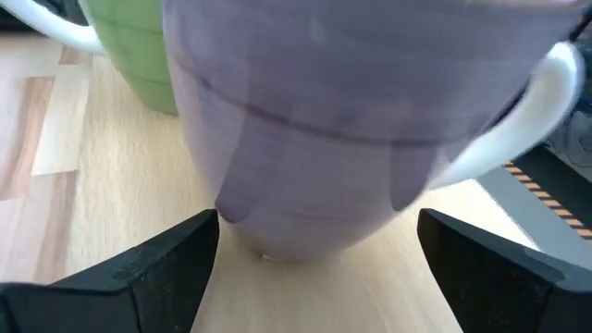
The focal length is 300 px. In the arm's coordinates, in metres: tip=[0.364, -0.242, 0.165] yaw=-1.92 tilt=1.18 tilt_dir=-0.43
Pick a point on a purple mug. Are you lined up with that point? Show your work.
Purple mug: at (344, 93)
Going straight down, the gripper lands at: (310, 250)
Gap right in the picture ≈ -0.012 m, after correcting for the viewing angle (in raw pixels, the point is right of the landing spot)
Gap up in the picture ≈ -0.016 m, after correcting for the viewing angle (in raw pixels, the point is above the landing spot)
Picture right, in the arm's axes = (cos(yaw), sin(yaw)) = (cos(-1.92), sin(-1.92)) = (-0.342, -0.940)
Picture up, in the arm's axes = (-sin(yaw), cos(yaw)) = (0.940, -0.342)
Move = gap right × picture right + gap up × picture up = -0.012 × (-0.342, -0.940) + (-0.016) × (0.940, -0.342) = (-0.011, 0.017) m
Goal = tip + move = (0.364, -0.242) + (-0.011, 0.017) = (0.353, -0.225) m
Length of the move = √((-0.011)² + 0.017²) = 0.02025 m
Lined up (within 0.02 m)? 0.02025 ≥ 0.02, so no
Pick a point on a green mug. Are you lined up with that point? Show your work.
Green mug: at (122, 35)
Going straight down, the gripper lands at: (310, 250)
Gap right in the picture ≈ -0.090 m
Gap up in the picture ≈ 0.065 m
Picture right, in the arm's axes = (cos(yaw), sin(yaw)) = (cos(-1.92), sin(-1.92)) = (-0.342, -0.940)
Picture up, in the arm's axes = (-sin(yaw), cos(yaw)) = (0.940, -0.342)
Move = gap right × picture right + gap up × picture up = -0.090 × (-0.342, -0.940) + 0.065 × (0.940, -0.342) = (0.092, 0.062) m
Goal = tip + move = (0.364, -0.242) + (0.092, 0.062) = (0.456, -0.180) m
Length of the move = √(0.092² + 0.062²) = 0.111 m
Lined up (within 0.02 m)? 0.111 ≥ 0.02, so no
